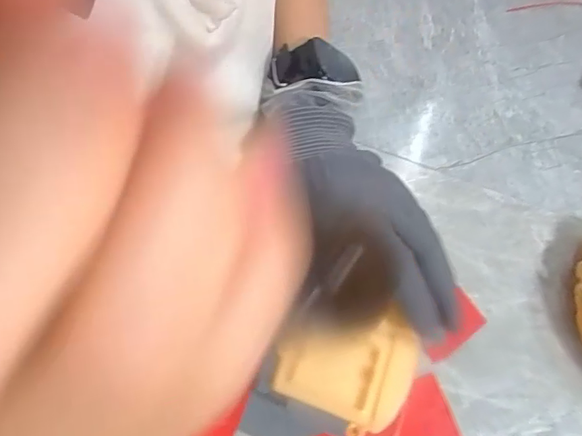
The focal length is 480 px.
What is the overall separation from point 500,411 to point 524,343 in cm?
4.7

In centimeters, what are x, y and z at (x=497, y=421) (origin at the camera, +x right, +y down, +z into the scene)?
(12.7, 12.4, 31.0)

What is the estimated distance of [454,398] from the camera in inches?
12.31

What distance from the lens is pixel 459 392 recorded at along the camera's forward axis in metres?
0.313

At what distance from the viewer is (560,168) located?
0.367 meters

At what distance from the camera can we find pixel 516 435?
308 mm

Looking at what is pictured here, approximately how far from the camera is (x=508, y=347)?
326 millimetres

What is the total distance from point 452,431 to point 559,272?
12.7 centimetres

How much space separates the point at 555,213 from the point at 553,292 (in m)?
0.062

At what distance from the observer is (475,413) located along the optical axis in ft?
1.021

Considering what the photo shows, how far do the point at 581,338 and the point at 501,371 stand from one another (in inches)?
2.16

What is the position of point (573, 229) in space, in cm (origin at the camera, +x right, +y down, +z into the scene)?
(19.7, 0.6, 34.1)

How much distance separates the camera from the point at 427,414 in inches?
12.20

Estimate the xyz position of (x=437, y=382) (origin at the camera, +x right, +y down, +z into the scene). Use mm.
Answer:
(92, 102, 313)

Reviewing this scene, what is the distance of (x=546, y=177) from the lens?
0.374 meters

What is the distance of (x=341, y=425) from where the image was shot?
25.8 cm
